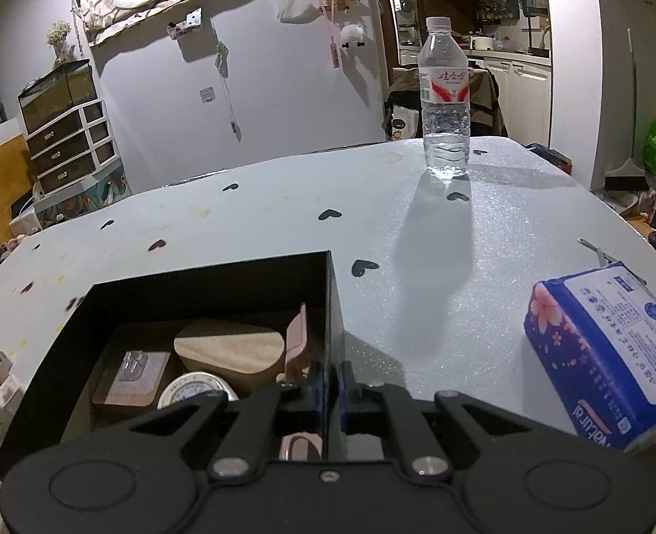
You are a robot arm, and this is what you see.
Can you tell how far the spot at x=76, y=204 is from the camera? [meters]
~1.029 meters.

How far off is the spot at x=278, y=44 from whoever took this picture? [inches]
~41.4 inches.

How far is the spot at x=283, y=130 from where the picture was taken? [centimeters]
~124.8 centimeters.

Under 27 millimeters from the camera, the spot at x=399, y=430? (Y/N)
N.

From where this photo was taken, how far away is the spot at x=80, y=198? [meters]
~1.023 meters.

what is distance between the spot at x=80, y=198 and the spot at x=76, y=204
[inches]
~1.3 inches.

